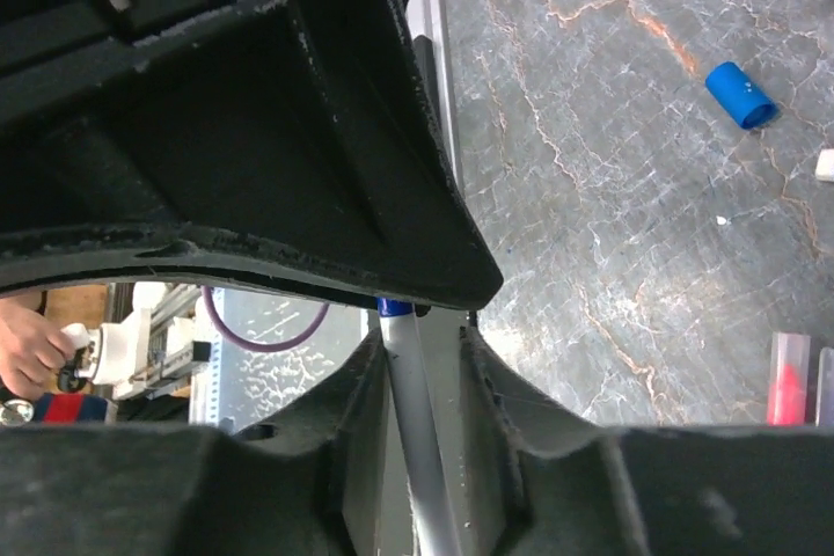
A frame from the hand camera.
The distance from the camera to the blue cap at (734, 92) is 9in.
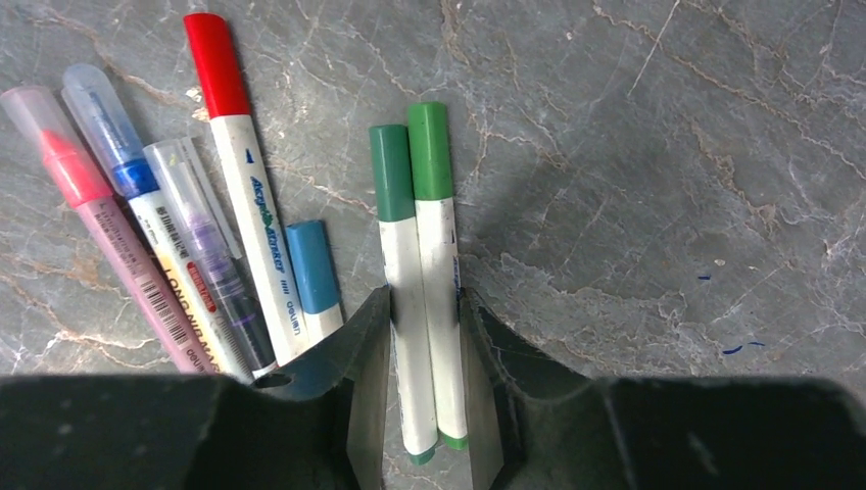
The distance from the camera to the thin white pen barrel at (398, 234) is 6in.
